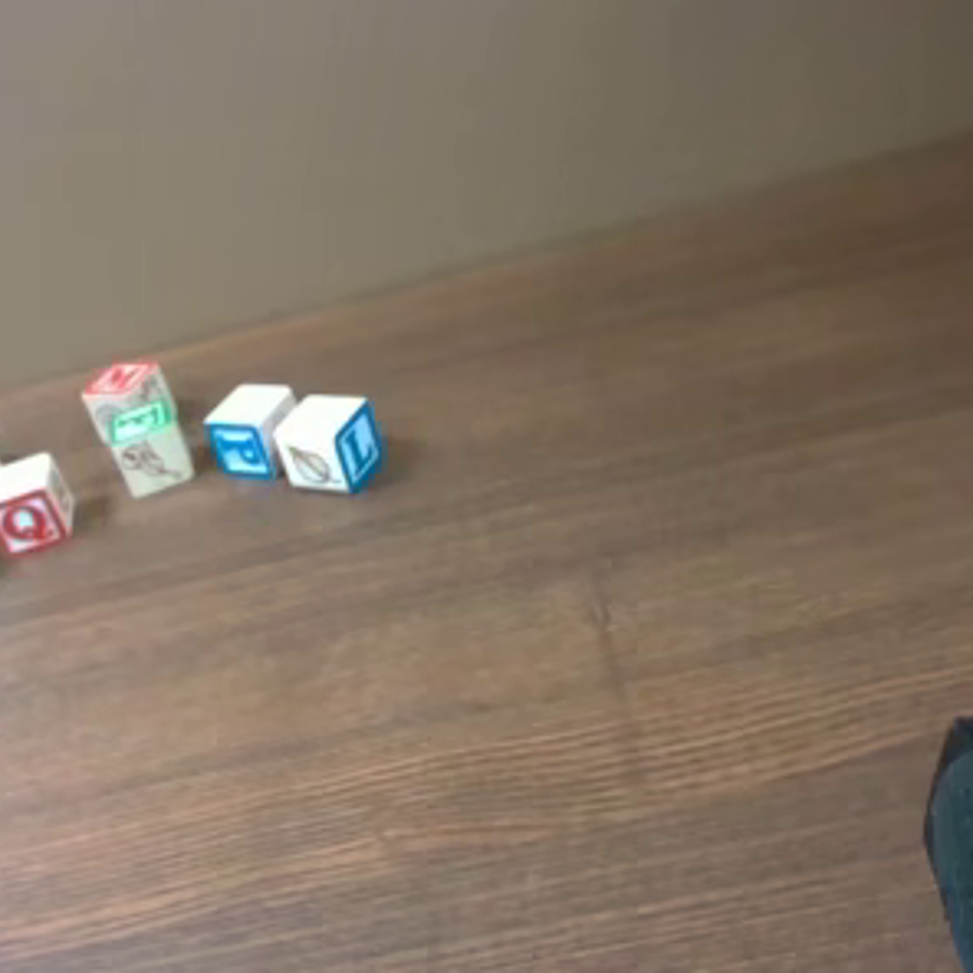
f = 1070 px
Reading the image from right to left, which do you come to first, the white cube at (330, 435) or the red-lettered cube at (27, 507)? the white cube
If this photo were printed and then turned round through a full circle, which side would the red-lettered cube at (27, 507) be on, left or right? left
